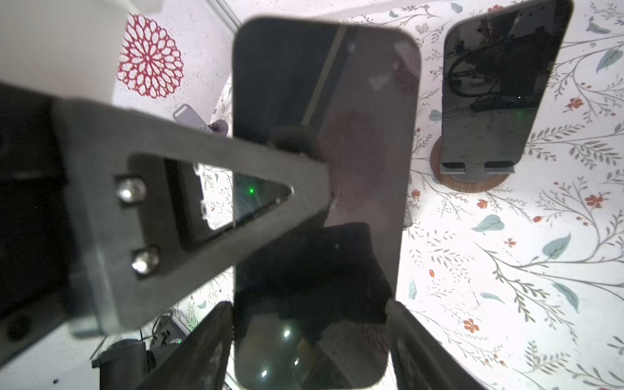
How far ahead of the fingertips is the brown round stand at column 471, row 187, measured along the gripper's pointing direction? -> 19.1 cm.
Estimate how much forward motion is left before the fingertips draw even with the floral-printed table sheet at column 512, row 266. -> 12.2 cm.
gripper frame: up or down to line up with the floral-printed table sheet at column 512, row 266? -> Down.
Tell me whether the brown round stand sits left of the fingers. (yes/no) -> No.
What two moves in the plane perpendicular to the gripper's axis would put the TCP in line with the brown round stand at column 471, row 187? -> Right 21.3 cm; down 3.8 cm.
